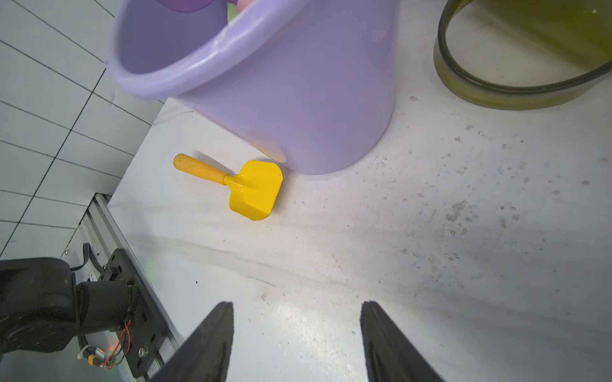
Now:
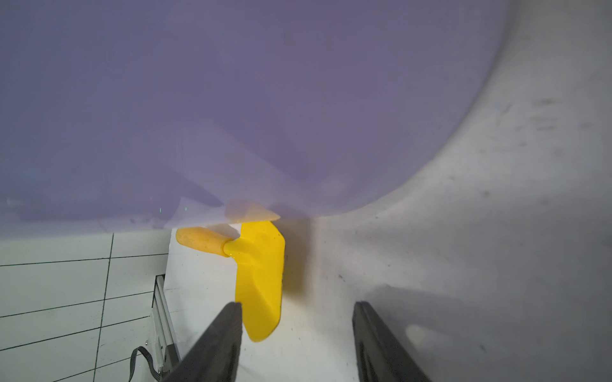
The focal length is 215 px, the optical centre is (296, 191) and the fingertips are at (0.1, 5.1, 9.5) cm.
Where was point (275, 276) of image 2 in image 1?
[269, 199]
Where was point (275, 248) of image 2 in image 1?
[272, 185]
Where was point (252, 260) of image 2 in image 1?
[248, 191]
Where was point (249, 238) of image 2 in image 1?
[247, 176]
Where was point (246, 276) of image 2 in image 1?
[241, 199]
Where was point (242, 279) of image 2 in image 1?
[236, 198]
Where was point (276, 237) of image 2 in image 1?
[276, 177]
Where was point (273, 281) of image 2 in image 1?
[266, 201]
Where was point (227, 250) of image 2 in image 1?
[226, 180]
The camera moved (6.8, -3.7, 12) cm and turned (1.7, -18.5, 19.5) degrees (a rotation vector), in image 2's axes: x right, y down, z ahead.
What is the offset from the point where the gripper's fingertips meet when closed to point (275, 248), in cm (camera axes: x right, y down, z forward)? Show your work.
Match in image 1: (272, 185)
Lens distortion: small
Corrected for the turn = (272, 185) rotated by (-1.7, 18.5, -19.5) degrees = (341, 188)
Disparity in x = 341 - 275 = 66 px
Pixels from centre = 341 - 296 = 45 px
Depth = (focal length · move right - pixels from centre · move ahead) / disparity = (215 · 6.8 - 45 · 12) / 66 = (1462 - 540) / 66 = 922 / 66 = 14.0 cm
Right of the camera ≈ -1.4 cm
Down from the camera ≈ 3.4 cm
From the fingertips = (right, down, depth) - fingertips = (-1.4, 3.4, 14.0) - (0.1, 5.1, 9.5) = (-1.5, -1.7, 4.5) cm
Would closing now pinch that exact spot? no
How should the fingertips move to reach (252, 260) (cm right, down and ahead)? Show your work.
Match in image 1: (248, 191)
Lens distortion: small
Corrected for the turn = (248, 191) rotated by (-1.7, 18.5, -19.5) degrees = (321, 201)
Disparity in x = 321 - 252 = 69 px
Pixels from centre = 321 - 296 = 25 px
Depth = (focal length · move right - pixels from centre · move ahead) / disparity = (215 · 6.8 - 25 · 12) / 69 = (1462 - 300) / 69 = 1162 / 69 = 16.8 cm
Right of the camera ≈ -3.5 cm
Down from the camera ≈ 5.1 cm
From the fingertips = (right, down, depth) - fingertips = (-3.5, 5.1, 16.8) - (0.1, 5.1, 9.5) = (-3.6, 0.0, 7.3) cm
Would closing now pinch that exact spot? no
